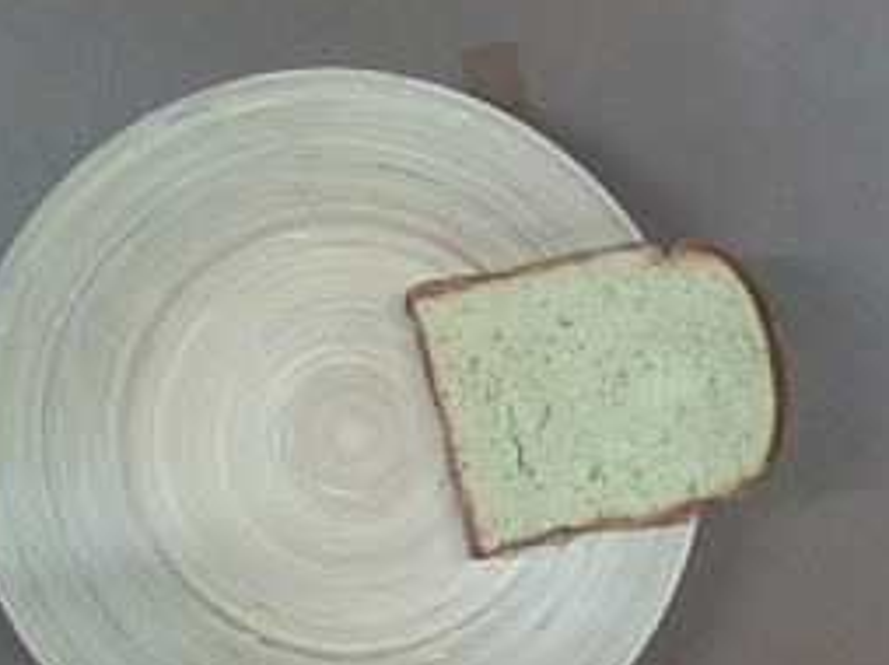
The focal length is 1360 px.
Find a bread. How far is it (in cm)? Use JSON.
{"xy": [603, 393], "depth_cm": 53.2}
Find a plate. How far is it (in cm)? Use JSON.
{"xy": [194, 512], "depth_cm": 57.5}
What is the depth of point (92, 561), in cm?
56.3
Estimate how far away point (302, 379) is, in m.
0.573
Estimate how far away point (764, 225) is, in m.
0.576
